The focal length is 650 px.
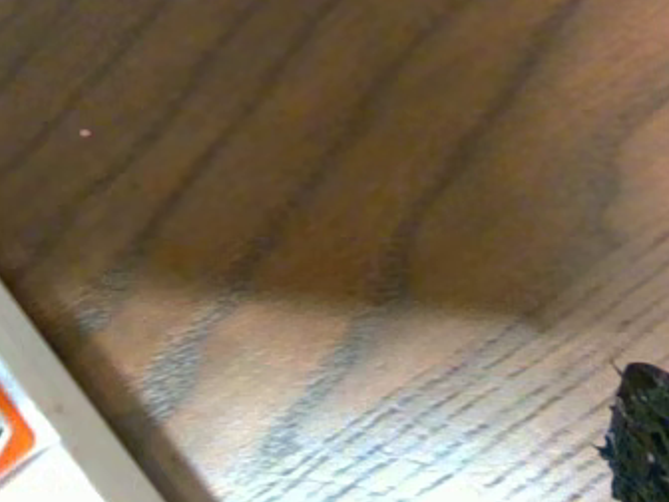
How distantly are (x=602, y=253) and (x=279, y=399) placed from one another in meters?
0.065

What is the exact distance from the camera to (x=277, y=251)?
0.395ft

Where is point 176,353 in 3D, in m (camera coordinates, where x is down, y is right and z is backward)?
(0.020, -0.031, -0.123)

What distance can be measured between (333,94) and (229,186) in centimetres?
2.5

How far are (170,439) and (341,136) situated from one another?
0.067 m

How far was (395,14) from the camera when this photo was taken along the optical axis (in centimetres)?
11.5

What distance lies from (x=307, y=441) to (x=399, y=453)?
1.7cm

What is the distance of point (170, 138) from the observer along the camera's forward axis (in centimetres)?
11.6

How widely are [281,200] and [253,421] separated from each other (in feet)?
0.140

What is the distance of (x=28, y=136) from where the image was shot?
115 millimetres

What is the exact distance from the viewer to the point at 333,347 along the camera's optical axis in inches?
4.85

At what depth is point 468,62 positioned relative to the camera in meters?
0.117

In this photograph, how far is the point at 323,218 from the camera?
12.0cm

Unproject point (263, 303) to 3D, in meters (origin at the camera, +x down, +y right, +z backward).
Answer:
(0.010, -0.014, -0.122)

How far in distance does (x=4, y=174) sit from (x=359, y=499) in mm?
92

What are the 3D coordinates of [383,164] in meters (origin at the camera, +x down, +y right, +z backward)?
(-0.016, 0.009, -0.119)

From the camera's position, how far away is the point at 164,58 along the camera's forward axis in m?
0.114

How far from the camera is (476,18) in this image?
0.379 ft
